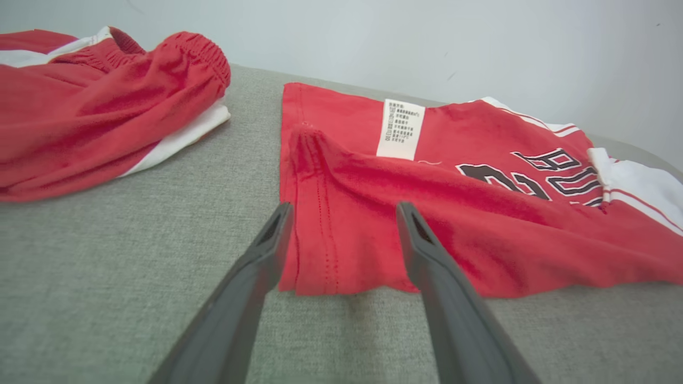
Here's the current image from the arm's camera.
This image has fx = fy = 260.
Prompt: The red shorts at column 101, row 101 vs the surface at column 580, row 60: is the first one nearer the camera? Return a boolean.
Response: True

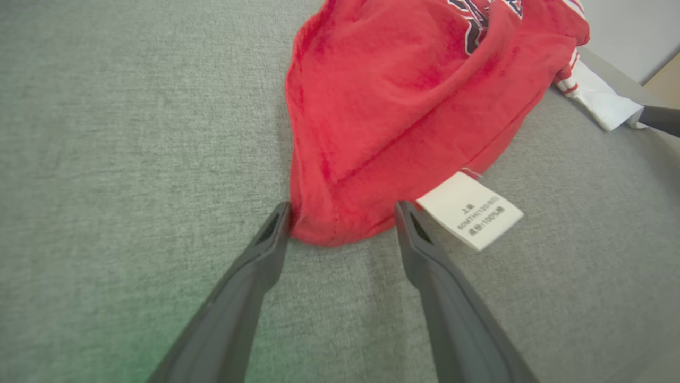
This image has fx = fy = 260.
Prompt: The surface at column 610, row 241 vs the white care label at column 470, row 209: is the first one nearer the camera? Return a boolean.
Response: False

